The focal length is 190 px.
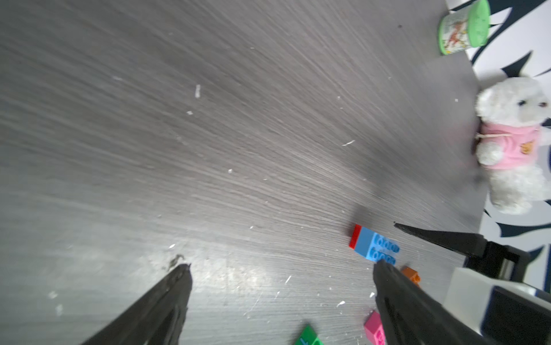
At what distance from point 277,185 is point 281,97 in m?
0.083

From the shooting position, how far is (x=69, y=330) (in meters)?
0.126

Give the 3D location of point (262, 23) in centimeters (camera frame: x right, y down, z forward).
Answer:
(-1.7, -12.2, 17.7)

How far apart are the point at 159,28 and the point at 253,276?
0.212 m

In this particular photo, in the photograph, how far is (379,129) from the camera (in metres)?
0.282

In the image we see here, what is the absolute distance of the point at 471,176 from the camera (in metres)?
0.501

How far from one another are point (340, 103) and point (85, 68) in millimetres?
229

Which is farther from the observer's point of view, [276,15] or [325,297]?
[325,297]

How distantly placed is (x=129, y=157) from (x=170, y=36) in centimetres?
8.7

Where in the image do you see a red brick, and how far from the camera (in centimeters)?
(355, 236), 26.3 centimeters

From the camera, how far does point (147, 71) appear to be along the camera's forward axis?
0.448ft

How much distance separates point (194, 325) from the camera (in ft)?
0.548

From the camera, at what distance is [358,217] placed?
0.273 metres

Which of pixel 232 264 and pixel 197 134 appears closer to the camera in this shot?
pixel 197 134

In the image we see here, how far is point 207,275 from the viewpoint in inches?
6.69

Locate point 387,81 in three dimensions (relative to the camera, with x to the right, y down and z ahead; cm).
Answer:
(15.6, -11.5, 28.3)

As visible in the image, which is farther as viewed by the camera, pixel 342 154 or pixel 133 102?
pixel 342 154

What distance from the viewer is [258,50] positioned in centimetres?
17.8
